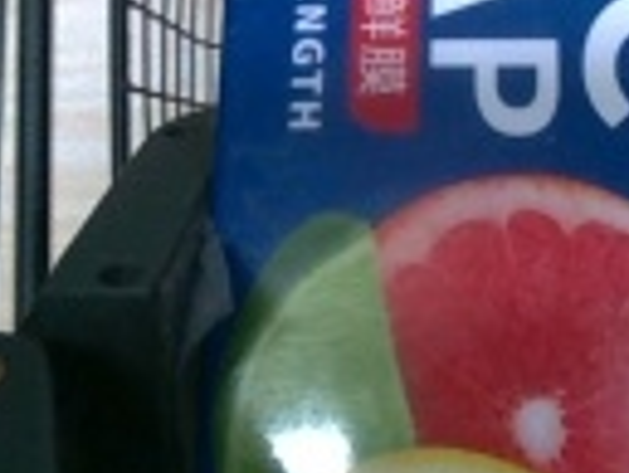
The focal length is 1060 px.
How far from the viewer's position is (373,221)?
3.18 inches

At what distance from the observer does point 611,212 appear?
78mm

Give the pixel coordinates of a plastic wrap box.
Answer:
[533,17]

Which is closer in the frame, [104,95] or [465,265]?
[465,265]

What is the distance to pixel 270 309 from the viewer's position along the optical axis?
81 millimetres

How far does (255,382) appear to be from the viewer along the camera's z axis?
0.08m

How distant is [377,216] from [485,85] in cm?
1.3

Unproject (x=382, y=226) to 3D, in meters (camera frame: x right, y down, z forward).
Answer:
(0.005, -0.001, 0.081)

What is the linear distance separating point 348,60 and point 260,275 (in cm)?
1.8

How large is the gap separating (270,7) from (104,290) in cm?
2.7

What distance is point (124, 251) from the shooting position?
7.9cm

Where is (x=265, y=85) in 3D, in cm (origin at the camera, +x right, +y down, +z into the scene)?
(-0.4, -1.2, 8.4)

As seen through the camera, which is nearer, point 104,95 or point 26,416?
point 26,416

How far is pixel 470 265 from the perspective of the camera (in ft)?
0.26

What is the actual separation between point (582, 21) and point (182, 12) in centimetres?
14.0

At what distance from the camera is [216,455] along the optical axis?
0.262 feet

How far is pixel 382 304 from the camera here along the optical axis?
0.261 ft
